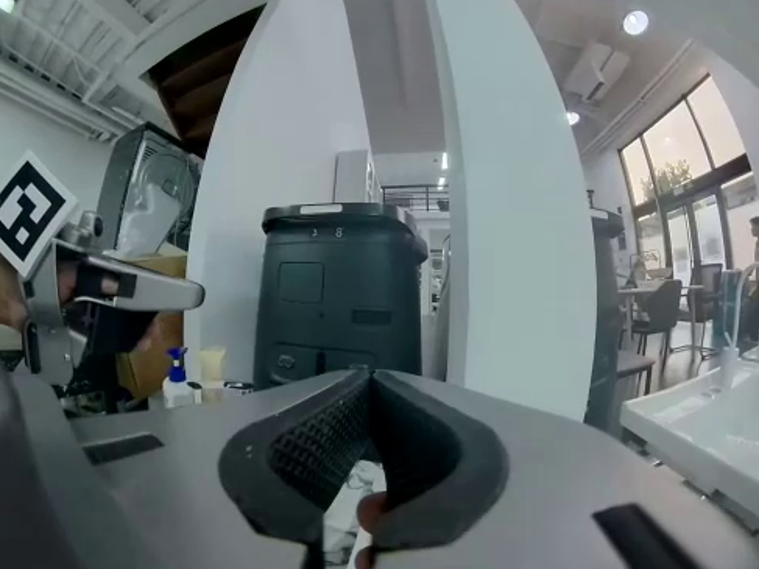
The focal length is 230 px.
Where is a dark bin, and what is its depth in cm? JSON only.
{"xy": [337, 284], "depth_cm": 68.6}
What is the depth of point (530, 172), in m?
0.314
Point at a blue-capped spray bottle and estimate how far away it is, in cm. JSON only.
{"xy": [176, 382], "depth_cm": 30.8}
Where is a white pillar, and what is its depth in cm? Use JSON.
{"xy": [496, 176], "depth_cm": 32.5}
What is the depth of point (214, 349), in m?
0.377
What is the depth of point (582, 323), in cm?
27.5
